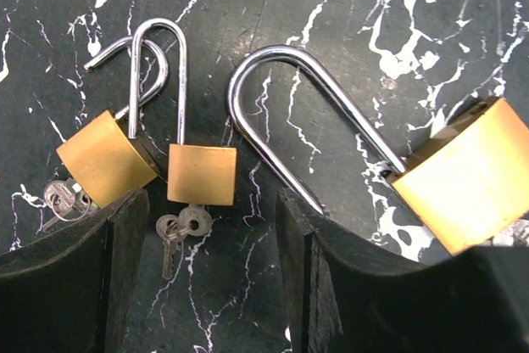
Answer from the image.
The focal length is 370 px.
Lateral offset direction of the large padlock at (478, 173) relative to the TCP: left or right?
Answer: right
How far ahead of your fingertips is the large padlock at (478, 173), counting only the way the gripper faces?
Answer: roughly 0.7 centimeters
